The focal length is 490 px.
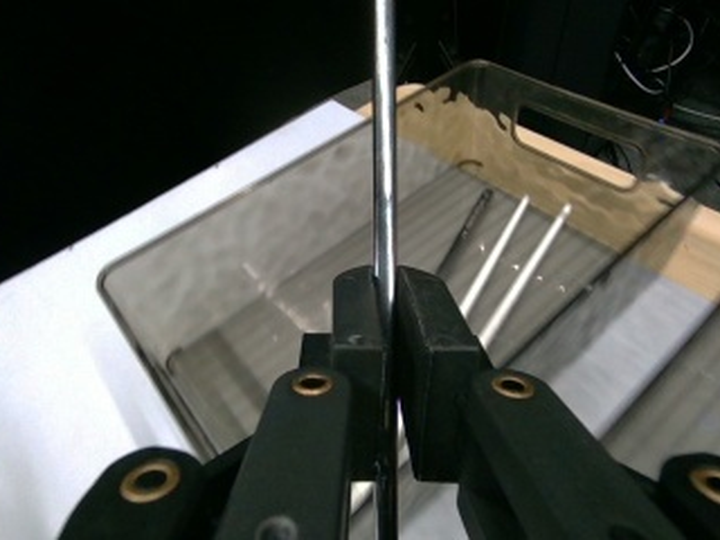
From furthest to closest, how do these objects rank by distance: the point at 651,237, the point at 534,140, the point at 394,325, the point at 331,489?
the point at 534,140, the point at 651,237, the point at 394,325, the point at 331,489

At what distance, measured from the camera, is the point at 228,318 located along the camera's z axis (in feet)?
0.932

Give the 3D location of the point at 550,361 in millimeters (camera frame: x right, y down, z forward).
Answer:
(81, 39, 212)

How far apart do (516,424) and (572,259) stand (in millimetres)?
255

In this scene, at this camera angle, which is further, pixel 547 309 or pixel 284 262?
pixel 284 262

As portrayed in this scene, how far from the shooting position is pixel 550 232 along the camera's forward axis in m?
0.306

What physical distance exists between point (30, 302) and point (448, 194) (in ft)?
0.941

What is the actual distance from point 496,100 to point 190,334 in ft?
0.779

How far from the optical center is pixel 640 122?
0.255 m

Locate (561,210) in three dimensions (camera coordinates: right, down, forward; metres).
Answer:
(0.127, -0.038, 0.315)

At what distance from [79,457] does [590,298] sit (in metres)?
0.249

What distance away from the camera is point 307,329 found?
275 mm

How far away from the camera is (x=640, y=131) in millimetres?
257

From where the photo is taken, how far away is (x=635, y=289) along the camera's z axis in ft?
0.833

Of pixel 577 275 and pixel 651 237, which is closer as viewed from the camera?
pixel 651 237

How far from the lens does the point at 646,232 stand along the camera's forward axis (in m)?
0.204

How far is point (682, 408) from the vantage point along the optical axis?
0.759ft

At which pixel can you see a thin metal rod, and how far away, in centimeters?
(383,133), 9.2 centimeters
